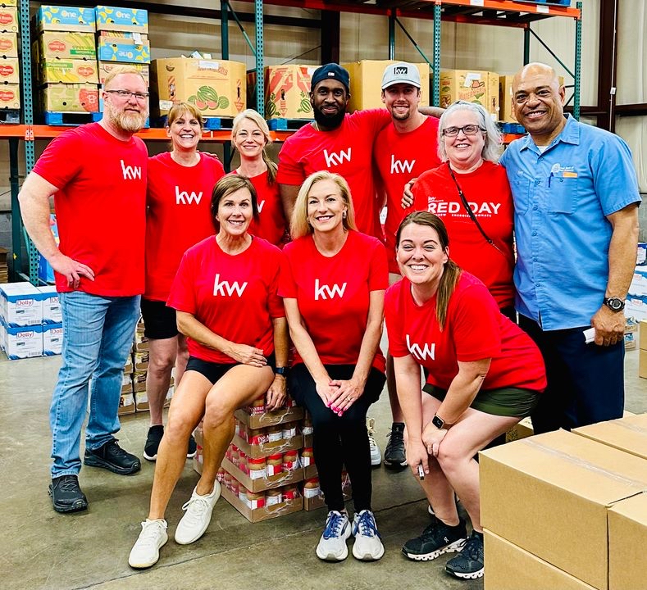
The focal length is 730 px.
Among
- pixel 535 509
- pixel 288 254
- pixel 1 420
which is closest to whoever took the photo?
pixel 535 509

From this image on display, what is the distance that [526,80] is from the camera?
286cm

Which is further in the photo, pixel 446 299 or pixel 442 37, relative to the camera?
pixel 442 37

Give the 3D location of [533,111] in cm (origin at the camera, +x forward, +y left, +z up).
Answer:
(287, -82, 72)

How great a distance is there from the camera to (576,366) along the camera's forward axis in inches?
115

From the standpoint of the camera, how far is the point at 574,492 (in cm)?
204

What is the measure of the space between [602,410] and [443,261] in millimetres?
904

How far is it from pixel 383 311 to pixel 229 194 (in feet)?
2.83

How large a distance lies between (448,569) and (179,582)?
3.40ft

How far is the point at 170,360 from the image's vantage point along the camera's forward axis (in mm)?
3920

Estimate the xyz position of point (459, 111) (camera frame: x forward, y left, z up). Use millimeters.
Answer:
(3059, -569, 766)

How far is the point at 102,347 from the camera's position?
365 cm

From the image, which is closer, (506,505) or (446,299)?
(506,505)

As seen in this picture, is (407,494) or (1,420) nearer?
(407,494)

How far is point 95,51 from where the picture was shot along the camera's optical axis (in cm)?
670

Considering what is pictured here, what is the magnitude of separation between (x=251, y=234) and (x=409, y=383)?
1.18 metres

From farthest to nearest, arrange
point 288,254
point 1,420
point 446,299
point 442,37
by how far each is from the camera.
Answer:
point 442,37, point 1,420, point 288,254, point 446,299

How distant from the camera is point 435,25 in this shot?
901cm

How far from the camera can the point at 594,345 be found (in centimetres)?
289

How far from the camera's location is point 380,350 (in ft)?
11.1

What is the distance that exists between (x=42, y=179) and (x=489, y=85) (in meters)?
6.76

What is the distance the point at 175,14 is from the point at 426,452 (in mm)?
8138

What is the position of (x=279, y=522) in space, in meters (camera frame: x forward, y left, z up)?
(3.31, 0.20, -1.03)
